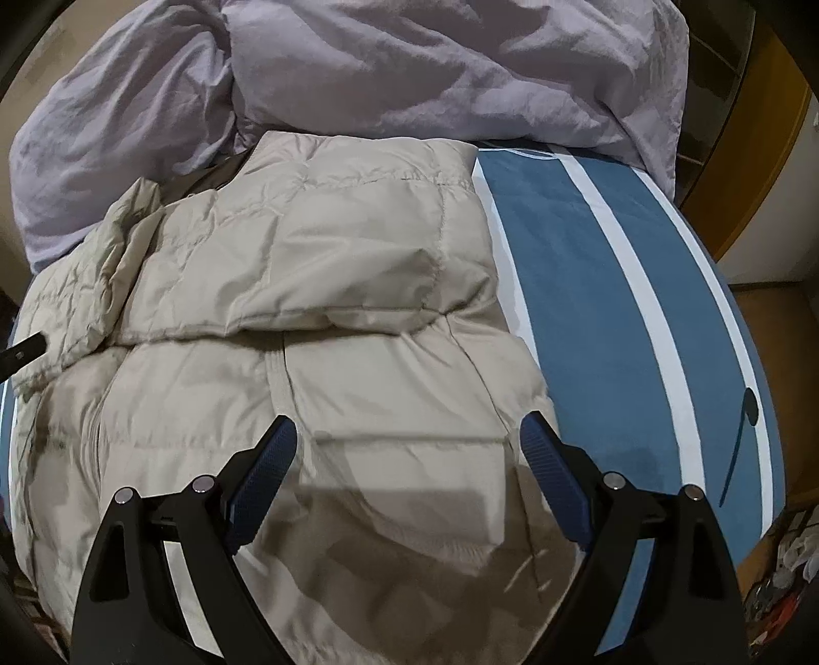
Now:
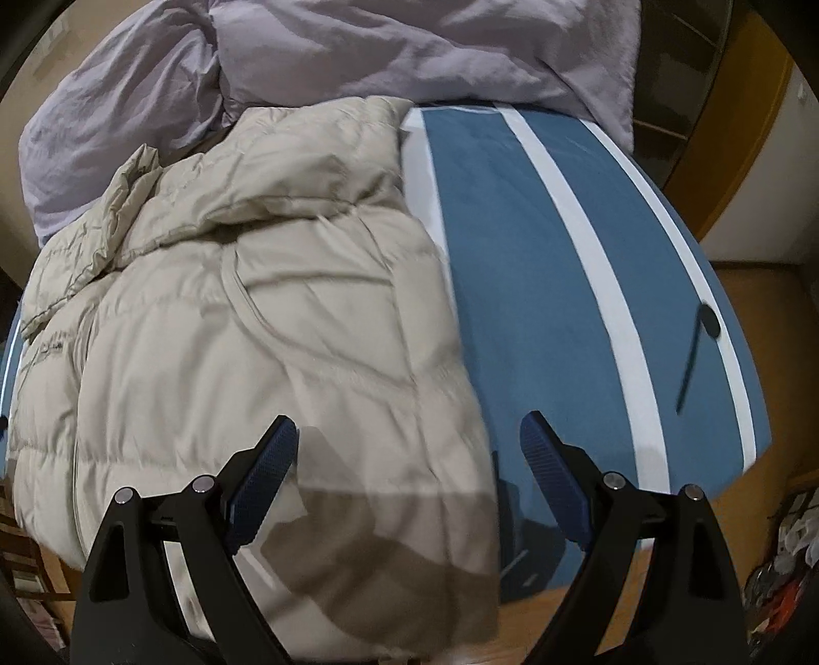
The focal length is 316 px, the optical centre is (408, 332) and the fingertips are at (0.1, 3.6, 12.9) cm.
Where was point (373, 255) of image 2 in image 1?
[486, 406]
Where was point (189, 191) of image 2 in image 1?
[204, 258]
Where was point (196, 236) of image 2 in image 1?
[223, 337]
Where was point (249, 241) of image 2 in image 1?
[304, 359]
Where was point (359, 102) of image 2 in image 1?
[424, 149]
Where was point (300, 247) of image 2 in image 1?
[383, 385]
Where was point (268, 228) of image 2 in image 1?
[330, 343]
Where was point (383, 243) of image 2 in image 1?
[496, 388]
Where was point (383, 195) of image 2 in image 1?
[481, 306]
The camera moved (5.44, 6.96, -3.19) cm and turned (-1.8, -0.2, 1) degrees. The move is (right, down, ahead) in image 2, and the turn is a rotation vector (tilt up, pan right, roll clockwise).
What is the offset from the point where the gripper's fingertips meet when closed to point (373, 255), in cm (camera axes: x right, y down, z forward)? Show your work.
Same point in image 1: (486, 406)
Lens distortion: small
Without the rotation = (486, 406) rotated by (1.8, 0.2, -1) degrees = (488, 394)
Shift in y = 394 - 255 = 139 px
Pixels from centre = 394 - 332 = 62 px
Depth = (focal length × move down - pixels from centre × move ahead) / shift = (316 × 6.96 - 62 × (-3.19)) / 139 = (2199.36 - (-197.78)) / 139 = 2397.14 / 139 = 17.2 cm
Right of the camera = (x - centre x) × depth / focal length = (373 - 408) × 17.2 / 316 = -1.9 cm
Down from the camera = (y - centre y) × depth / focal length = (255 - 332) × 17.2 / 316 = -4.2 cm
From the fingertips = (right, down, depth) - fingertips = (-1.9, -4.2, 17.2) - (0.1, 3.6, 12.9) = (-2.0, -7.8, 4.3) cm
Is that point where the fingertips would close? no
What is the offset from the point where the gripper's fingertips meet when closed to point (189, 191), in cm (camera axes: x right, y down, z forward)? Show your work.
Same point in image 1: (204, 258)
Lens distortion: too large to triangulate
Depth ≈ 19.7 cm
Right of the camera ≈ -18.3 cm
Down from the camera ≈ -11.8 cm
From the fingertips = (right, down, depth) - fingertips = (-18.3, -11.8, 19.7) - (0.1, 3.6, 12.9) = (-18.4, -15.4, 6.8) cm
Is that point where the fingertips would close? no
